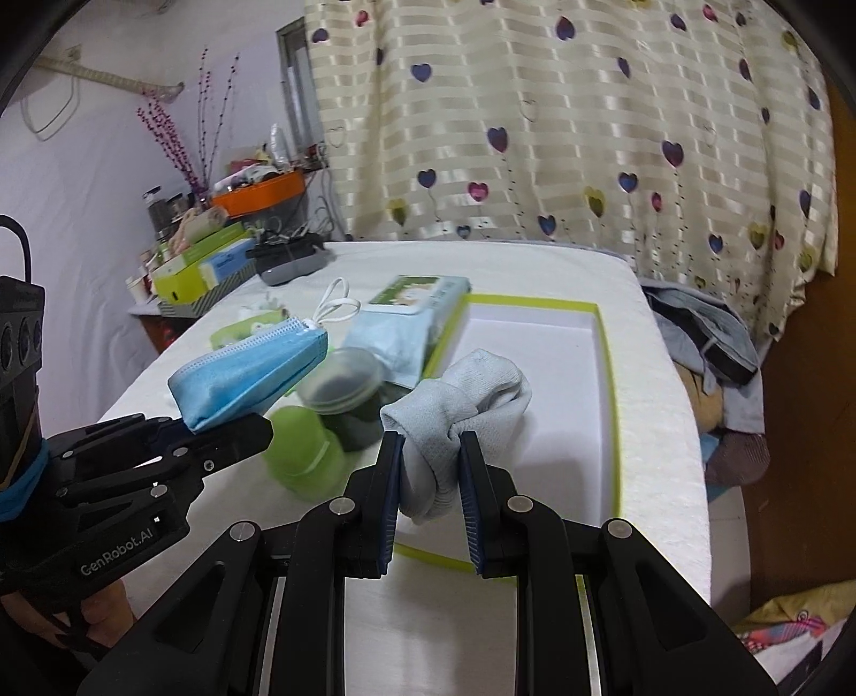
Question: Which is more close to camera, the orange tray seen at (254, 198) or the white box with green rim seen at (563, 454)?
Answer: The white box with green rim.

